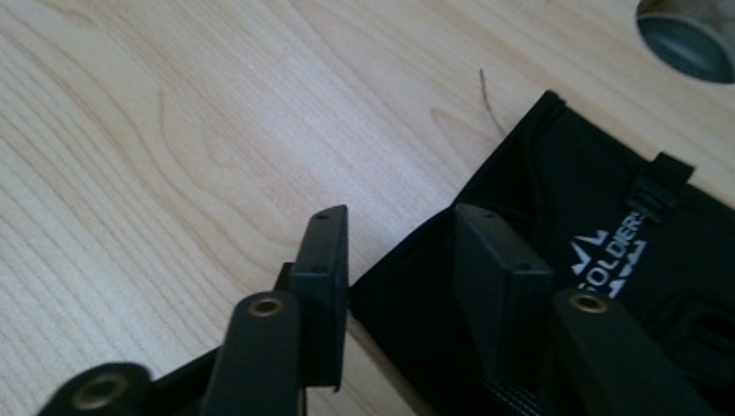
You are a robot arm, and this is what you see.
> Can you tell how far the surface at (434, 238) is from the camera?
around 10.6 cm
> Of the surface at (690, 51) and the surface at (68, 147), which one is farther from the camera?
the surface at (690, 51)
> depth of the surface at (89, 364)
around 10.8 cm
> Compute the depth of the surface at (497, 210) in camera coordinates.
around 10.5 cm
